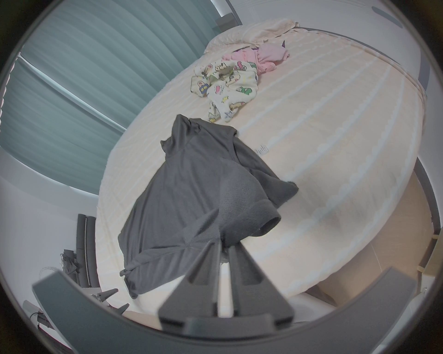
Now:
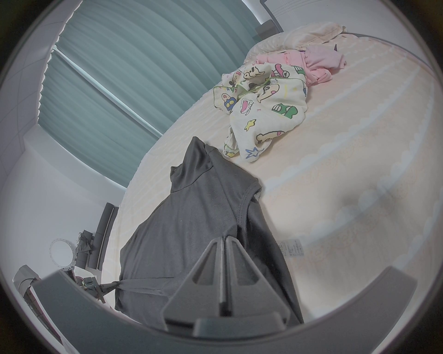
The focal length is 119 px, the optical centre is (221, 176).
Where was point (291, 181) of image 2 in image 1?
[252, 125]
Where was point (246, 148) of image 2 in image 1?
[225, 112]
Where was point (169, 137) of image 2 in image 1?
[139, 126]
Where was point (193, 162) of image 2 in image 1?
[182, 131]
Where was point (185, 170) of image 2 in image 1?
[175, 139]
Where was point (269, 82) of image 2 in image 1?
[233, 73]
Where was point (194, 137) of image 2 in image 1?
[178, 115]
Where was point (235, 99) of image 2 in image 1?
[208, 85]
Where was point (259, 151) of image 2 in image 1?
[232, 113]
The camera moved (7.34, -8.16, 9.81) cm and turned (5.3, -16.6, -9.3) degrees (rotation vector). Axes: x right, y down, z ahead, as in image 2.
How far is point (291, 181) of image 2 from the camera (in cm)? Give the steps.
In image 1: (252, 125)
Lens distortion: too large to triangulate
Depth by eye ≈ 13.5 cm
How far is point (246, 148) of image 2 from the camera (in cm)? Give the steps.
In image 1: (225, 112)
Lens distortion: too large to triangulate
Depth by eye ≈ 16.5 cm
